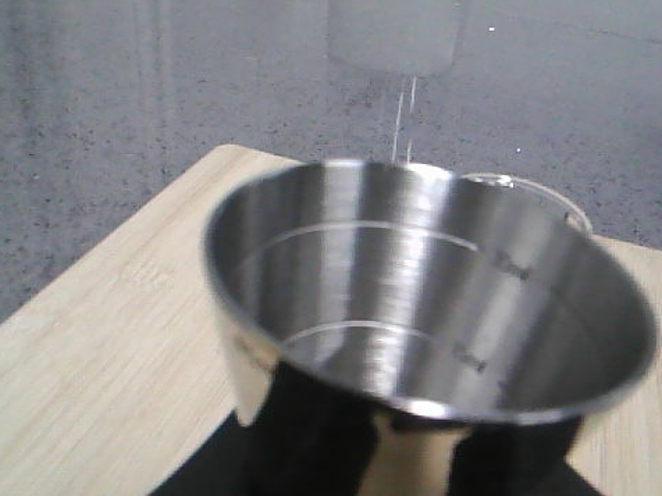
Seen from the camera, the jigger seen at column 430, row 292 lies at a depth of one hundred one millimetres.
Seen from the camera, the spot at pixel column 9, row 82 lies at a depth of four hundred forty-seven millimetres.
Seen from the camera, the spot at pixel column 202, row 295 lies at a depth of two hundred sixty-one millimetres.
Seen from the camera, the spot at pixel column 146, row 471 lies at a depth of one hundred ninety-eight millimetres.
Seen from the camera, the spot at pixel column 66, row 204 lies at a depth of three hundred thirty-seven millimetres.
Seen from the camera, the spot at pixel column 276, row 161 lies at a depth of three hundred fifty-six millimetres.
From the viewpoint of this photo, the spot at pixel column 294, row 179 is ninety millimetres away.
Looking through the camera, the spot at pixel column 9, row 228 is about three hundred sixteen millimetres away.
